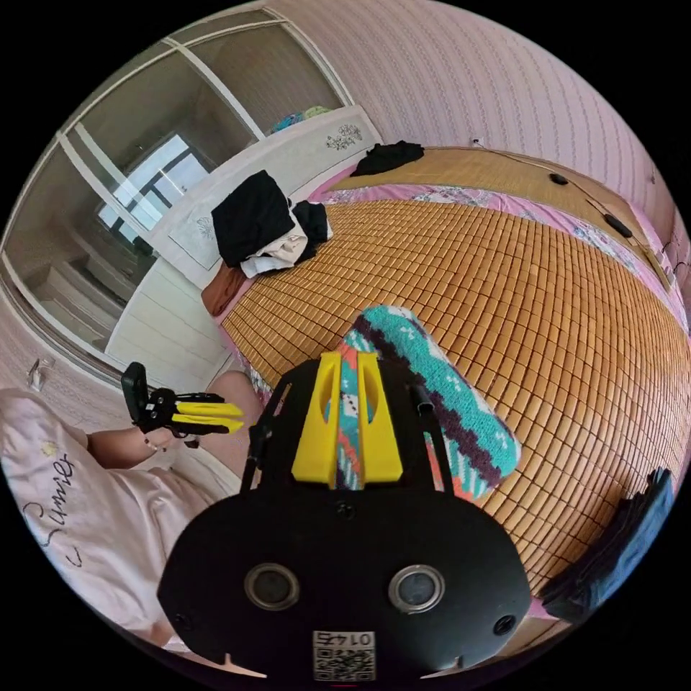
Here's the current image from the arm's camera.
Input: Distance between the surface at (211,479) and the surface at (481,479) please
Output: 44.4cm.
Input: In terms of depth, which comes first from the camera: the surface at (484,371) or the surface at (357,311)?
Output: The surface at (484,371).
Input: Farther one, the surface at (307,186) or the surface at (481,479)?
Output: The surface at (307,186).
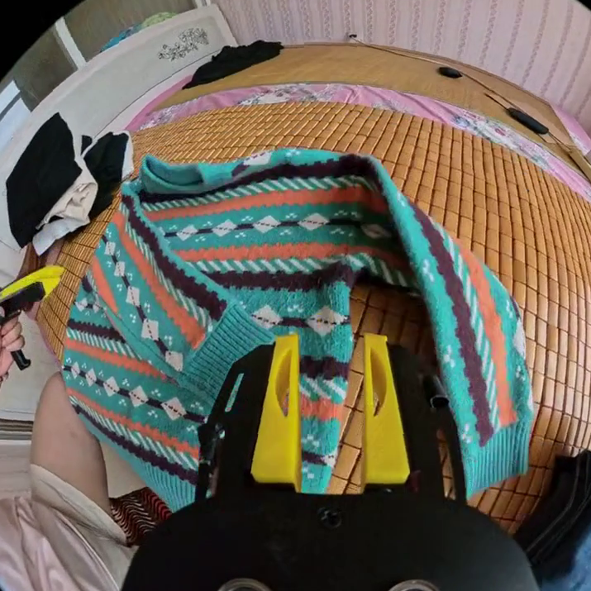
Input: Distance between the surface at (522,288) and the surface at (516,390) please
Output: 13.7cm.
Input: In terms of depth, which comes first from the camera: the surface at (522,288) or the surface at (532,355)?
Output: The surface at (532,355).
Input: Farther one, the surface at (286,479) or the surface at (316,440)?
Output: The surface at (316,440).
